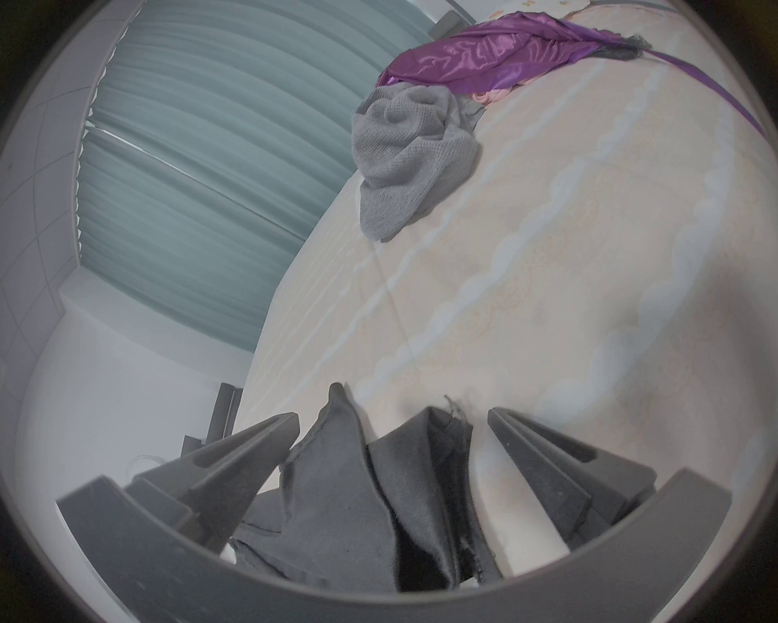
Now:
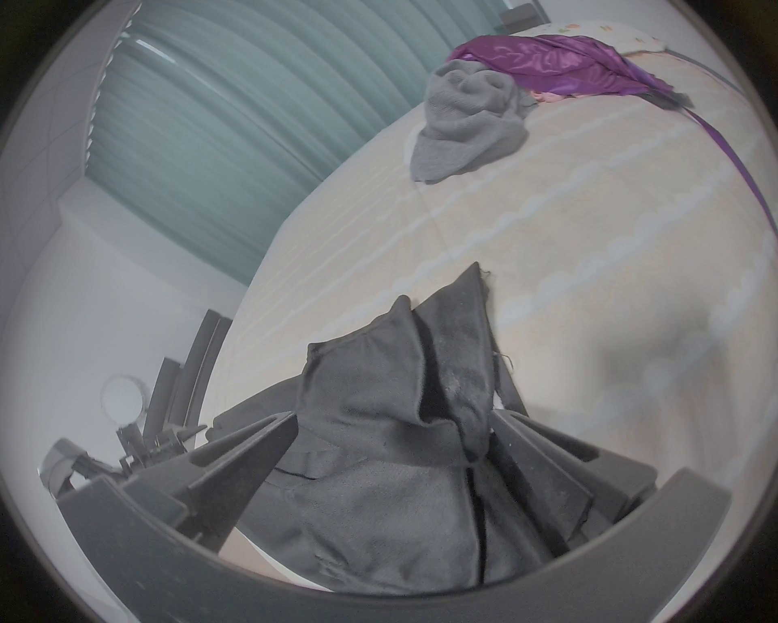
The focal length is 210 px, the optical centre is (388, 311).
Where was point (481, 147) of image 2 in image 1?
[426, 184]
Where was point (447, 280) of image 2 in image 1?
[408, 392]
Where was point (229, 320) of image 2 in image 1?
[240, 394]
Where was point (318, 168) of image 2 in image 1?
[300, 230]
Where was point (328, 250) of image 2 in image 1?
[304, 331]
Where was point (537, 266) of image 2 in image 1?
[526, 369]
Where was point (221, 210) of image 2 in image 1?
[217, 287]
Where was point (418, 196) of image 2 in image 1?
[374, 260]
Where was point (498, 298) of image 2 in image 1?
[473, 427]
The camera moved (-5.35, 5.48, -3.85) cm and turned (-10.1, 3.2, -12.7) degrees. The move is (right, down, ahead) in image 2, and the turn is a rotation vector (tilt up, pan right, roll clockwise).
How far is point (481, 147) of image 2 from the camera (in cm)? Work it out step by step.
In image 1: (426, 184)
Lens distortion: too large to triangulate
Depth by eye ≈ 19.1 cm
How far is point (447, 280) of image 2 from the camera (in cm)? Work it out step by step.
In image 1: (408, 392)
Lens distortion: small
With the camera's turn undone = (408, 392) rotated by (10.1, -3.2, 12.7) degrees = (382, 353)
Parallax in y = 353 - 280 = 73 px
Pixels from centre = 353 - 311 = 42 px
Depth = (focal length · move down - pixels from centre · move ahead) / parallax = (210 · 5.48 - 42 · (-3.85)) / 73 = (1150.8 - (-161.7)) / 73 = 1312.5 / 73 = 18.0 cm
